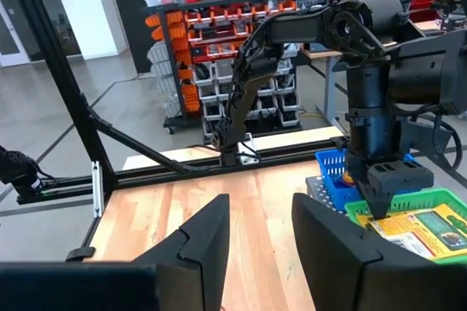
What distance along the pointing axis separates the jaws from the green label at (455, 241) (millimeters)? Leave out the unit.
181
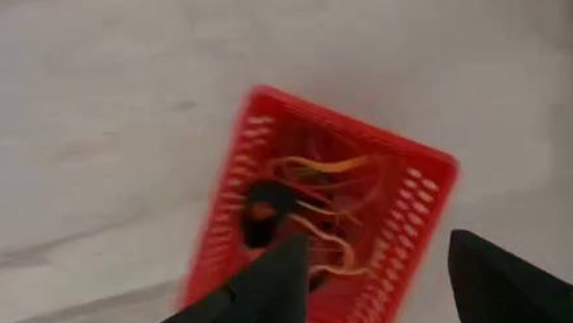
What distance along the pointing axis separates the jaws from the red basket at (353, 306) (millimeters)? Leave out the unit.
142
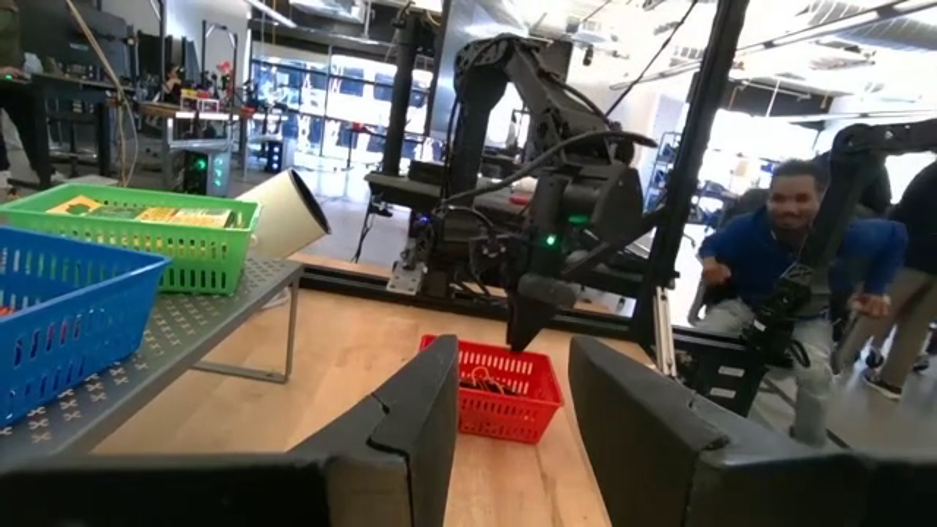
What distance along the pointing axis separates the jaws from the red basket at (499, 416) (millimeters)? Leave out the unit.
300
